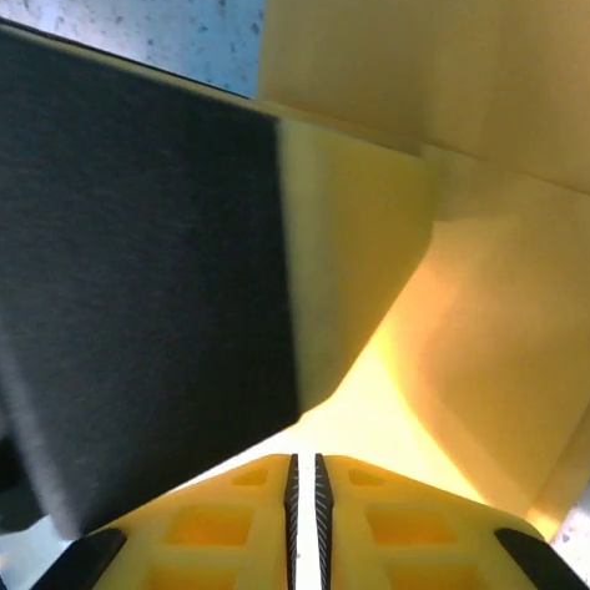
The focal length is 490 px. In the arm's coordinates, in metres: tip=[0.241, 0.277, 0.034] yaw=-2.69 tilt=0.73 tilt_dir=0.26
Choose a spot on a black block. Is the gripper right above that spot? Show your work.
Black block: at (87, 278)
Spot straight below the gripper: (391, 412)
Offset right in the picture ≈ 0.006 m (as if seen from straight overhead; perspective puts the point's pixel left of the landing spot)
Offset up in the picture ≈ 0.049 m
Picture right, in the arm's axes = (cos(yaw), sin(yaw)) = (cos(-2.69), sin(-2.69)) = (-0.900, -0.436)
Picture up, in the arm's axes = (-sin(yaw), cos(yaw)) = (0.436, -0.900)
Move = offset right · picture right + offset up · picture up = 0.006 · (-0.900, -0.436) + 0.049 · (0.436, -0.900) = (0.016, -0.047) m
New position = tip + move = (0.241, 0.277) + (0.016, -0.047) = (0.257, 0.230) m
Length of the move = √(0.016² + (-0.047)²) = 0.050 m
Lined up (within 0.02 m)? 0.050 ≥ 0.02, so no
